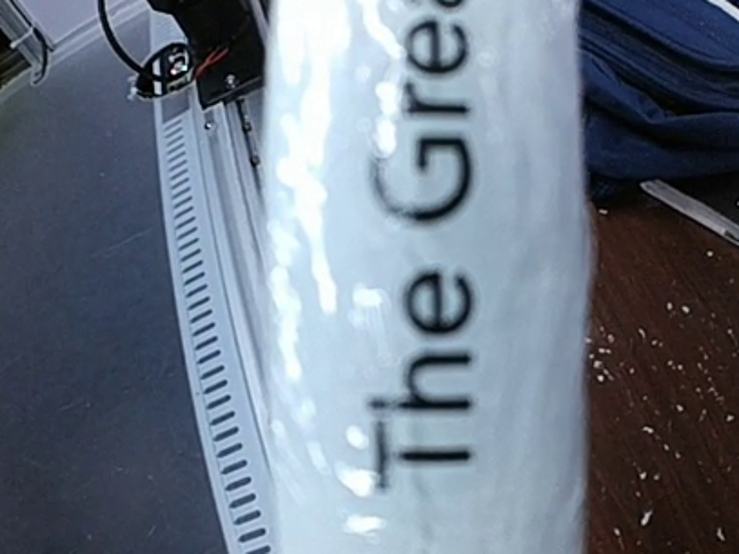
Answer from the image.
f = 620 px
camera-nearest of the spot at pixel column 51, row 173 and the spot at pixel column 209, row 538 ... The spot at pixel column 209, row 538
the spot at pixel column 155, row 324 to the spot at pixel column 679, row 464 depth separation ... 145 mm
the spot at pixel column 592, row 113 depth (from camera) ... 335 mm
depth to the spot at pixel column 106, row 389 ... 411 mm
